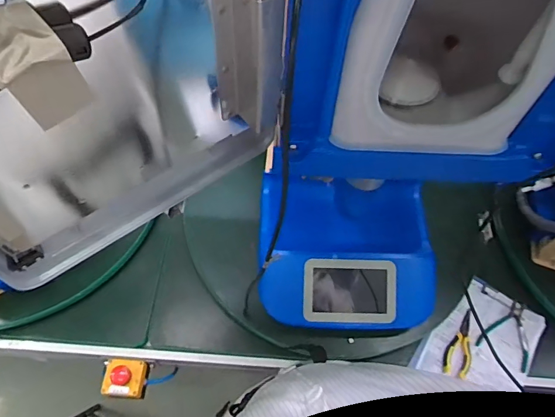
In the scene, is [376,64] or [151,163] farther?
[151,163]

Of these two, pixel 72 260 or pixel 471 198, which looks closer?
pixel 72 260

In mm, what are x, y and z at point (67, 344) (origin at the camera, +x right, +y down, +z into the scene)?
(-454, 295, 896)

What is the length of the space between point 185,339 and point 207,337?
4.9 centimetres

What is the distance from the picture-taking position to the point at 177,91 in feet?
2.10

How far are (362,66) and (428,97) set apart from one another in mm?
194

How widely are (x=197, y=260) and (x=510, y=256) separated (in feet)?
2.53

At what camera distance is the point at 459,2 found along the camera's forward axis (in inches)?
20.75

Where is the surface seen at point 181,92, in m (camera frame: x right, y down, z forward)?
(-0.150, -0.181, 0.645)

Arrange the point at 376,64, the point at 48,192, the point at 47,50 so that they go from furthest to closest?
the point at 48,192 > the point at 376,64 > the point at 47,50

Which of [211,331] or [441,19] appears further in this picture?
[211,331]

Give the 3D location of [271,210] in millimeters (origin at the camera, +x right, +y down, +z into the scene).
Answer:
(-14, 5, 919)

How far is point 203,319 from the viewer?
929 mm

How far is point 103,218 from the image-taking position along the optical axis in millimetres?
514

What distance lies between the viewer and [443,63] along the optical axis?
602 millimetres

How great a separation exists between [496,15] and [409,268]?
540 mm

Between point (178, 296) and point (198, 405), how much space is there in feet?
1.71

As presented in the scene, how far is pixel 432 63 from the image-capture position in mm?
613

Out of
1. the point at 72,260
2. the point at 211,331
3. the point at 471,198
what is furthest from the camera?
the point at 471,198

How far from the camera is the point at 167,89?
63.9 cm

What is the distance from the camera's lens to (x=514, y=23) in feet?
1.55

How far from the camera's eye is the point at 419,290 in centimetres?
89.7

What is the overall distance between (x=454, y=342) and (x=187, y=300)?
0.61m
